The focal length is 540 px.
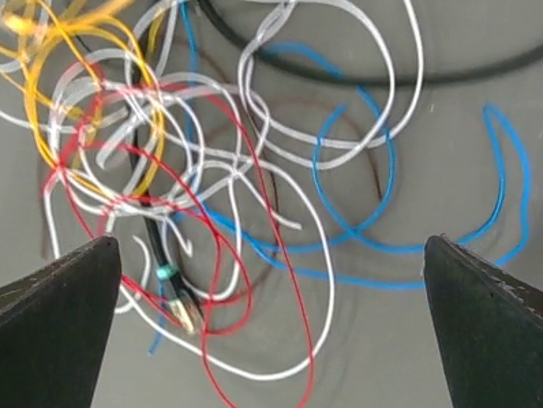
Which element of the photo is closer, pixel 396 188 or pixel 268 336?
pixel 396 188

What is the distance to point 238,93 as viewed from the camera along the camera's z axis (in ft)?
1.04

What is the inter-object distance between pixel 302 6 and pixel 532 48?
0.13 m

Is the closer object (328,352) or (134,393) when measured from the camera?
(328,352)

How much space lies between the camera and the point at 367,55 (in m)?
0.30

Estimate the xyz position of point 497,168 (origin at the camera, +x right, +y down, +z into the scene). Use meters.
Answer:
(0.121, -0.019, 0.282)

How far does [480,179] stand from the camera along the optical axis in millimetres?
285

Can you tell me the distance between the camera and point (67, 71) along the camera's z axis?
344 mm

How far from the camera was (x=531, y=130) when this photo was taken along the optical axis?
277 millimetres

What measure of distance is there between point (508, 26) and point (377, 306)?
0.553ft

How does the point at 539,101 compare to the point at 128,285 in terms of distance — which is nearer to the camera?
the point at 539,101

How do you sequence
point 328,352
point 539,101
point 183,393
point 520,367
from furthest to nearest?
point 183,393
point 328,352
point 539,101
point 520,367

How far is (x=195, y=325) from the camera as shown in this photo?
13.06 inches

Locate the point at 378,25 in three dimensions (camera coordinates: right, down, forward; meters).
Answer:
(0.060, -0.101, 0.295)

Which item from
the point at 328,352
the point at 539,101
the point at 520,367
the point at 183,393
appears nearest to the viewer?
the point at 520,367

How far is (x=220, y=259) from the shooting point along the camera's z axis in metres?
0.33

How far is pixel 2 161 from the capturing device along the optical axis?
363mm

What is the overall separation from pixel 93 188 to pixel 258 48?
0.454 ft

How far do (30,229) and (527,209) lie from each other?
30.7 cm

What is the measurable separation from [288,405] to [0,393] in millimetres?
253

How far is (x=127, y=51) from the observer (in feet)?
1.05

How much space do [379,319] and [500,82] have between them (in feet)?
0.48

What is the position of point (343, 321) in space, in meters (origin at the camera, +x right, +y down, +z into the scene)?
(0.041, 0.067, 0.308)
